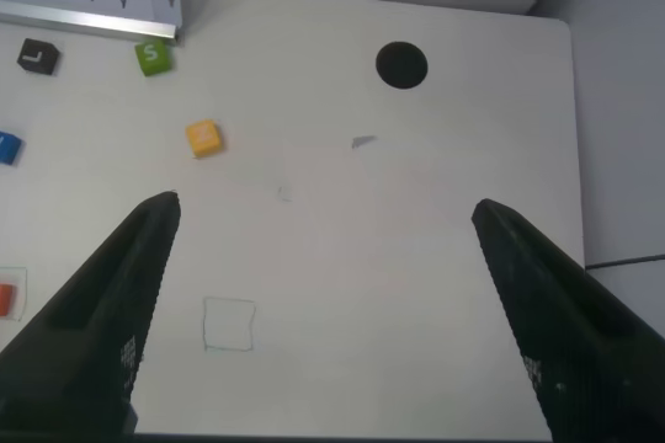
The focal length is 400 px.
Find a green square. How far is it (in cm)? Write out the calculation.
Position in the image: (152, 49)
Edges: (149, 42), (157, 73)
Size in pixels = √((157 − 149)² + (73 − 42)²) = 32 px
Physical size ≈ 3.3 cm
Distance = focal length × physical size ÷ size in pixels = 400 × 3.3 ÷ 32 = 41.2 cm
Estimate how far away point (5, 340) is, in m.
0.375
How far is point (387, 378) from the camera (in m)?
0.384
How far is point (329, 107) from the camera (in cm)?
43.4
